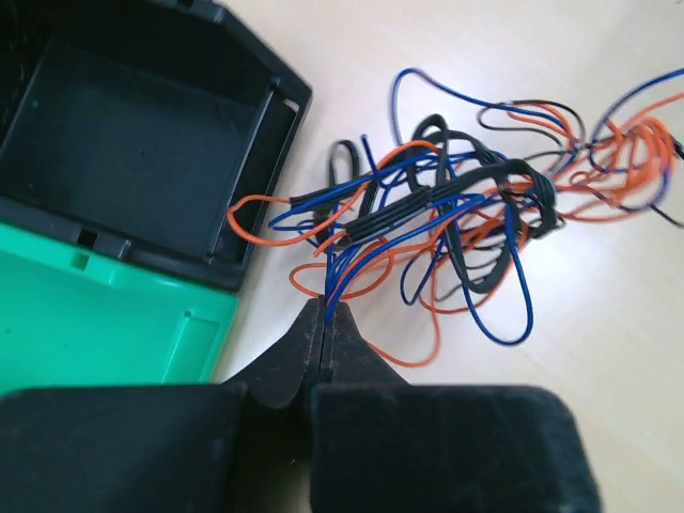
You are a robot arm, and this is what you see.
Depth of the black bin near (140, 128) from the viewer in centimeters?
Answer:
approx. 25 cm
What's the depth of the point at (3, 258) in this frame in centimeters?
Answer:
approx. 24 cm
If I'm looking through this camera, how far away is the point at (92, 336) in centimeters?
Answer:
approx. 24 cm
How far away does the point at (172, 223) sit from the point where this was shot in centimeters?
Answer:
approx. 25 cm
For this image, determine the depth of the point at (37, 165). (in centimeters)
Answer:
approx. 25 cm
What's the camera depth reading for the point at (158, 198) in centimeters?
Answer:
approx. 25 cm
